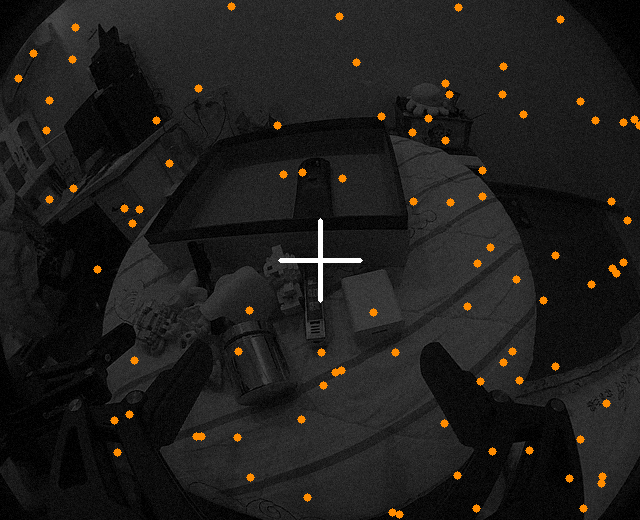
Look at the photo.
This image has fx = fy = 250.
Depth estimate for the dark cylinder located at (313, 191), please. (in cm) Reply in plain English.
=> Seen from the camera, the dark cylinder located at (313, 191) lies at a depth of 28.6 cm.
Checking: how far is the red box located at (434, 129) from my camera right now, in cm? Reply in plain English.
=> From where the picture was taken, the red box located at (434, 129) is about 86.6 cm away.
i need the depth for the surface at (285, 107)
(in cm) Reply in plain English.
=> The surface at (285, 107) lies at roughly 105.3 cm from the camera.
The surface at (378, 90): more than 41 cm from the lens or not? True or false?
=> true
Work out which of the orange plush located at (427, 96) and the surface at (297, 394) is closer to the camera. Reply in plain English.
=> Looking at the orange plush located at (427, 96) and the surface at (297, 394), the camera sits closer to the surface at (297, 394).
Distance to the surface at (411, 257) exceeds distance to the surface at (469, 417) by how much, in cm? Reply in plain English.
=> Relative to the camera, the surface at (411, 257) is deeper than the surface at (469, 417) by 16.6 cm.
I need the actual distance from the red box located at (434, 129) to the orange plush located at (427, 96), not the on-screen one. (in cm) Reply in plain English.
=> Between the red box located at (434, 129) and the orange plush located at (427, 96), the distance is 14.7 cm.
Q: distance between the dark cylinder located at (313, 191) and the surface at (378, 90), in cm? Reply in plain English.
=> The actual distance between the dark cylinder located at (313, 191) and the surface at (378, 90) is close to 101.3 cm.
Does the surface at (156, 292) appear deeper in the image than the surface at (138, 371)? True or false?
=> true
